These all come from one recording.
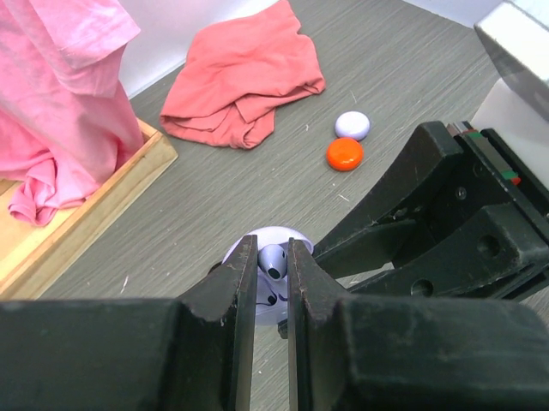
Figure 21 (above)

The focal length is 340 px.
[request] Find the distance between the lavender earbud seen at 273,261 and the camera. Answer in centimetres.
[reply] about 15.0 cm
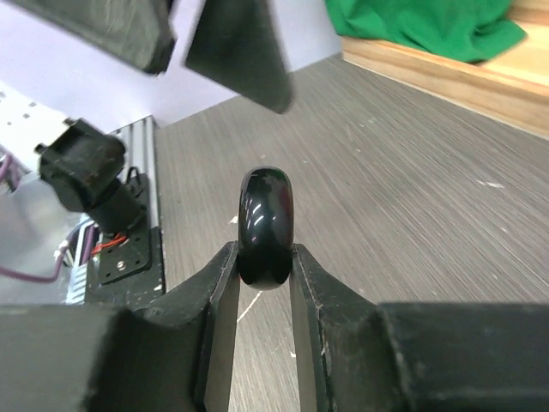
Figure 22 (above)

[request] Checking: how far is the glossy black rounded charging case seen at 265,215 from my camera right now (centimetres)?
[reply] about 12.0 cm
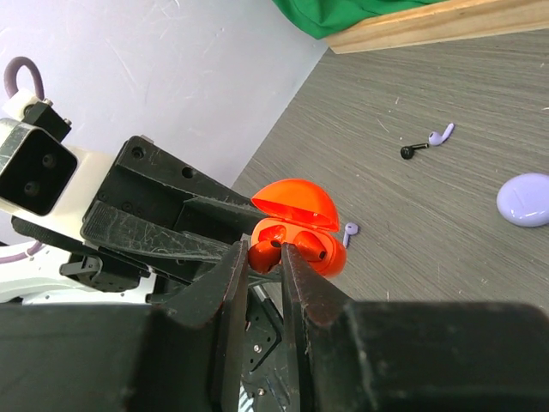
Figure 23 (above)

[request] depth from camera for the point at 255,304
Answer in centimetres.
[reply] about 49.6 cm
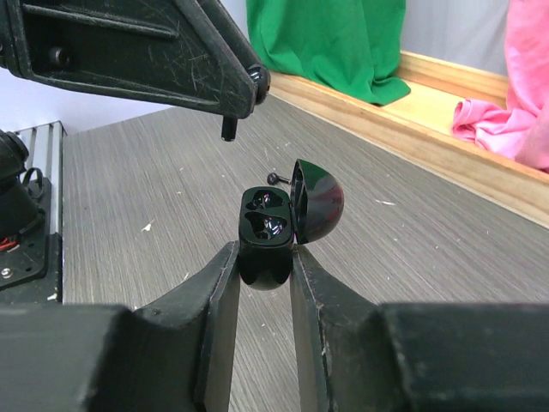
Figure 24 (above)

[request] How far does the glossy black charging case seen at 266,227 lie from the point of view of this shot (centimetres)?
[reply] about 12.4 cm
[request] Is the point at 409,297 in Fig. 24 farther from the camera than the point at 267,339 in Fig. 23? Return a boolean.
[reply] false
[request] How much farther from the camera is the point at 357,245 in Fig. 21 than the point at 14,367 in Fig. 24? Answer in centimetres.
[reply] 14.2 cm
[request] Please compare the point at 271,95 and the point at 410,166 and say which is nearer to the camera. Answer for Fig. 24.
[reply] the point at 410,166
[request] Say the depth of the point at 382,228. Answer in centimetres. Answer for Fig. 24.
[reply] about 38.0 cm
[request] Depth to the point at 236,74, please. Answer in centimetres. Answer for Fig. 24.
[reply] about 12.0 cm
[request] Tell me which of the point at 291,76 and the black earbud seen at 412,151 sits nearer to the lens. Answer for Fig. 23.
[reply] the black earbud seen at 412,151
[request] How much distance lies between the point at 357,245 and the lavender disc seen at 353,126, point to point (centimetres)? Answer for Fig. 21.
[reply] about 33.6 cm
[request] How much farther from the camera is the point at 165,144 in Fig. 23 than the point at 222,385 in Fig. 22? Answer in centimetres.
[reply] 58.5 cm
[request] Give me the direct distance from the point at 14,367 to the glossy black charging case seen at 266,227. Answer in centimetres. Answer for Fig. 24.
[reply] about 9.7 cm
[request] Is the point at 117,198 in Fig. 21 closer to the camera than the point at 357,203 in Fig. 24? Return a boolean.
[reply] false
